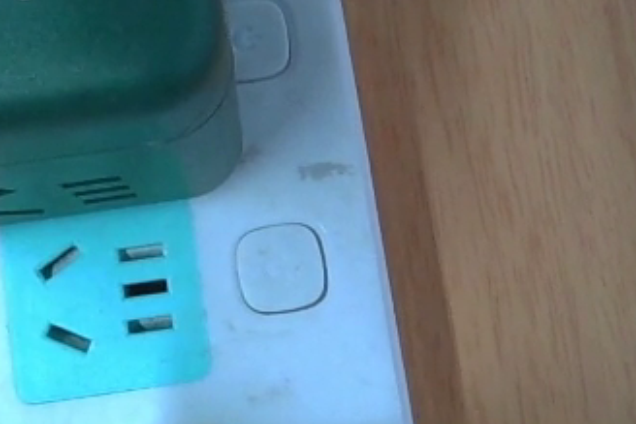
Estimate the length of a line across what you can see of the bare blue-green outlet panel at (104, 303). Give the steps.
Physical size ≈ 3.3 cm
Opposite edges: (9, 316), (201, 291)
Apparent size = √((201 - 9)² + (316 - 291)²) = 194 px
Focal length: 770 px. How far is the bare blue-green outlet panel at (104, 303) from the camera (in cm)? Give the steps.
Depth = focal length × physical size / apparent size = 770 × 3.3 / 194 = 13.1 cm
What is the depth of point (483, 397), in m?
0.159
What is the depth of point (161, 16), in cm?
7.7
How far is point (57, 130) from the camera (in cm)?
8.0
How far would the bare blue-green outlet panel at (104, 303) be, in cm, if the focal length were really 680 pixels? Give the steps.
Depth = focal length × physical size / apparent size = 680 × 3.3 / 194 = 11.6 cm
